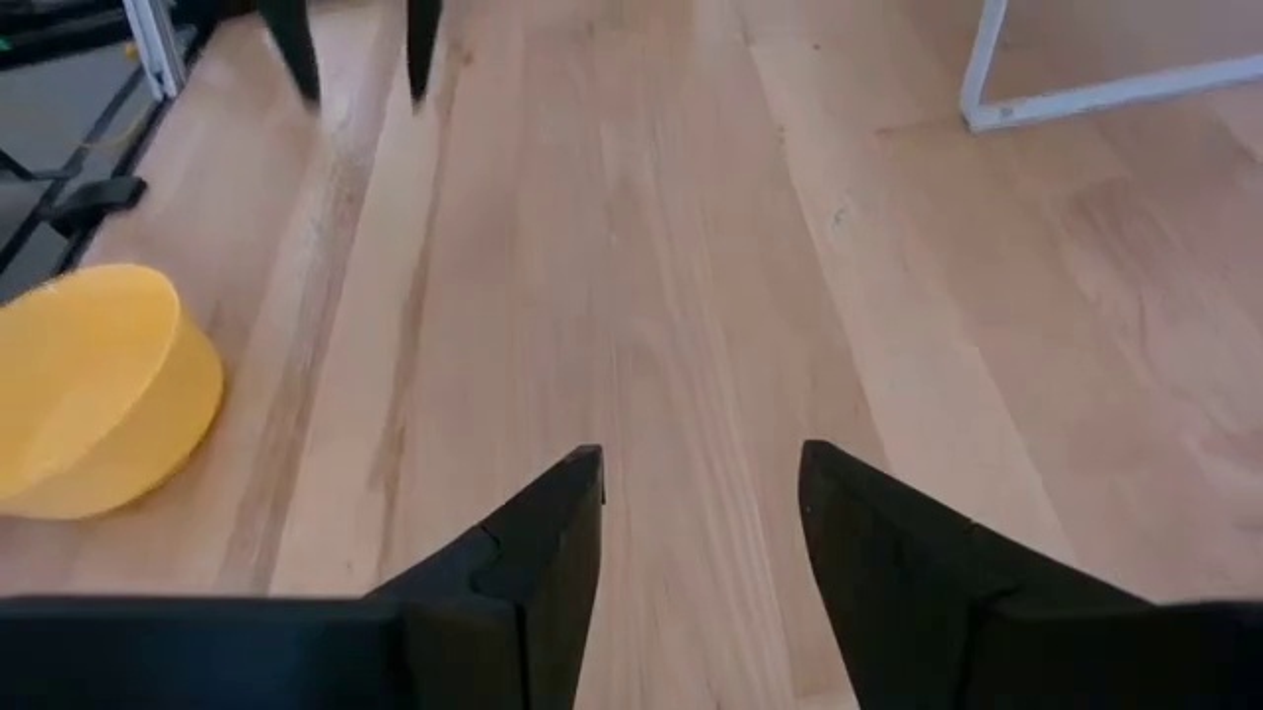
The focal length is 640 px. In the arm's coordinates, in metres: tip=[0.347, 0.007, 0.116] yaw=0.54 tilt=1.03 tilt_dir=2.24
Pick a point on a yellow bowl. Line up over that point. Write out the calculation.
Yellow bowl: at (111, 371)
Going straight down, the gripper lands at: (746, 638)
Offset right in the picture ≈ -0.300 m
Offset up in the picture ≈ 0.133 m
Picture right, in the arm's axes = (cos(yaw), sin(yaw)) = (cos(0.54), sin(0.54)) = (0.858, 0.514)
Picture up, in the arm's axes = (-sin(yaw), cos(yaw)) = (-0.514, 0.858)
Move = offset right * picture right + offset up * picture up = -0.300 * (0.858, 0.514) + 0.133 * (-0.514, 0.858) = (-0.326, -0.040) m
Target = tip + move = (0.347, 0.007) + (-0.326, -0.040) = (0.021, -0.033) m
Length of the move = sqrt((-0.326)^2 + (-0.040)^2) = 0.328 m
Lined up already (within 0.02 m)? 0.328 >= 0.02, so no
